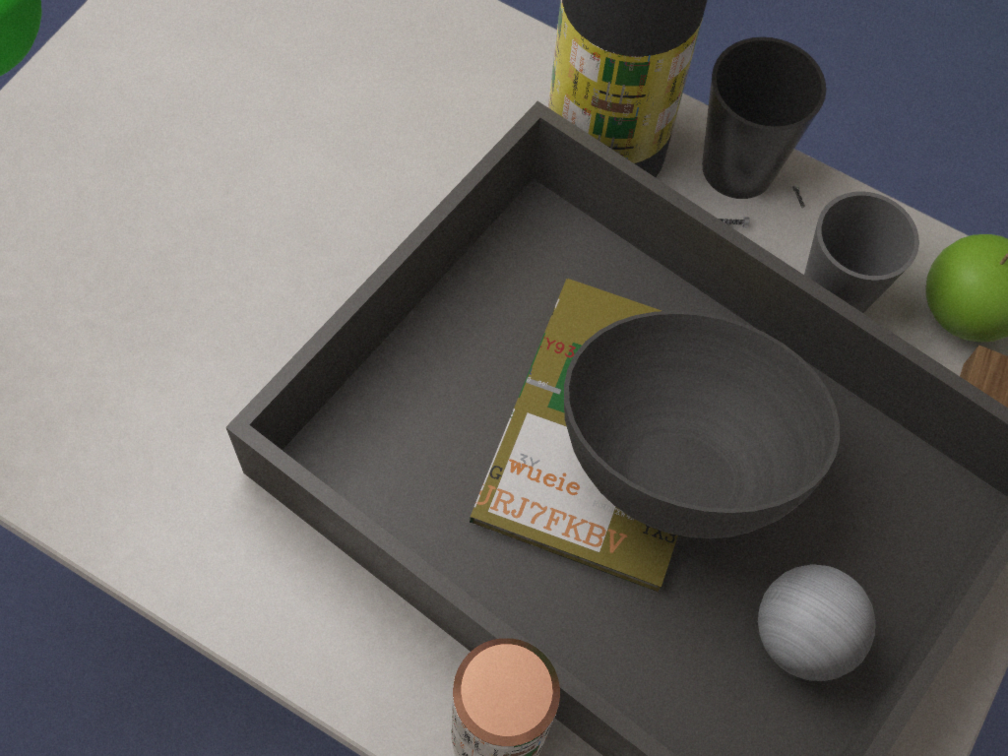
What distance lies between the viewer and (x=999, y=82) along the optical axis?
5.806ft

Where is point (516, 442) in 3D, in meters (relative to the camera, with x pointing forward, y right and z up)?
(0.825, 0.008, -0.041)

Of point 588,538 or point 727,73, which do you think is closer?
point 588,538

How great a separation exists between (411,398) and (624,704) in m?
0.235

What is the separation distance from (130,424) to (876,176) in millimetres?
1161

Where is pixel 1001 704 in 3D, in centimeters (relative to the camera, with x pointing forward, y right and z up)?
(141.2, 53.8, -35.3)

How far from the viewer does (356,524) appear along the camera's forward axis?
73.5cm

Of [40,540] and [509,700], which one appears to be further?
[40,540]

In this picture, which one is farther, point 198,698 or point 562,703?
point 198,698

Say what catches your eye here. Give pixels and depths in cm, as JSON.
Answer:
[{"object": "bowl", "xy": [698, 422], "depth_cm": 83.2}, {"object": "ball", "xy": [816, 622], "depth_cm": 73.0}]

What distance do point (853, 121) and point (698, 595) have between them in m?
1.100

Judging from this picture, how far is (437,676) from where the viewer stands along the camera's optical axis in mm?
776

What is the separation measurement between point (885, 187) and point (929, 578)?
3.218ft

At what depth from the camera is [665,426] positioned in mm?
829

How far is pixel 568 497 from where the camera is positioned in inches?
31.94

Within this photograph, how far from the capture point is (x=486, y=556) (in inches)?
31.70

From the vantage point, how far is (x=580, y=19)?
777mm

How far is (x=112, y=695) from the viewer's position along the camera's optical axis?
1.377m
